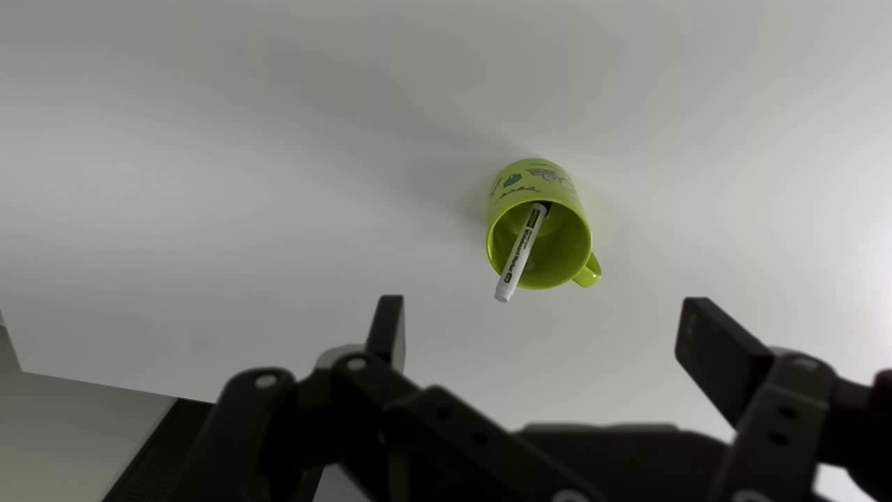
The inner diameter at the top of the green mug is 8.2 cm.
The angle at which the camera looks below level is 61 deg.
